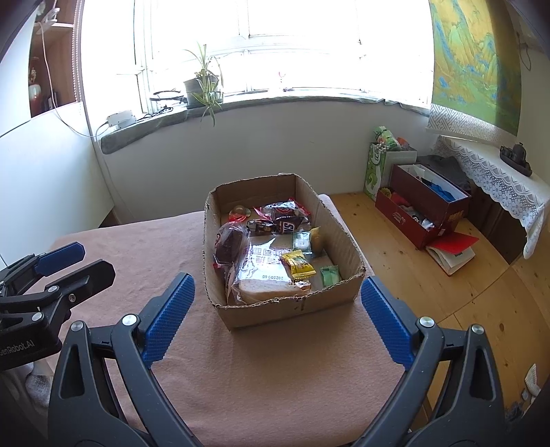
- How far off is the pink-clothed bench at pixel 165,241 from whoever took this picture? (in centimetres)
- 36.5 centimeters.
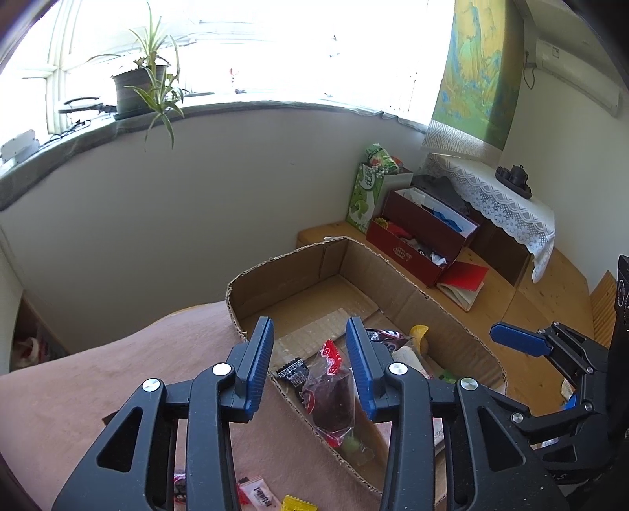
- How far off is the low cardboard box at pixel 283,271 from whoever took this picture? (in centimetres)
- 26.2 centimeters.
